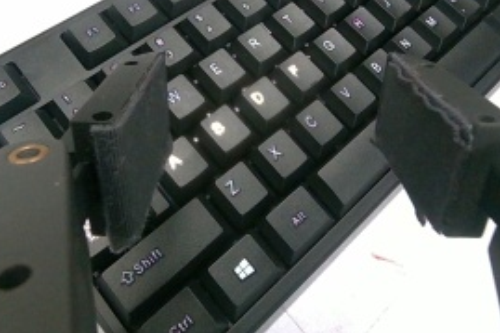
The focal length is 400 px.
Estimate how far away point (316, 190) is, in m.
0.14
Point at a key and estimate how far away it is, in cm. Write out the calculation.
Pixel: (155, 265)
Endpoints: (110, 304), (215, 218)
Apparent size = sqrt((215 - 110)^2 + (304 - 218)^2) = 136 px
Physical size ≈ 3.8 cm
Distance = focal length * physical size / apparent size = 400 * 3.8 / 136 = 11.2 cm
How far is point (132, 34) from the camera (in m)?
0.15
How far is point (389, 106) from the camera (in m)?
0.10
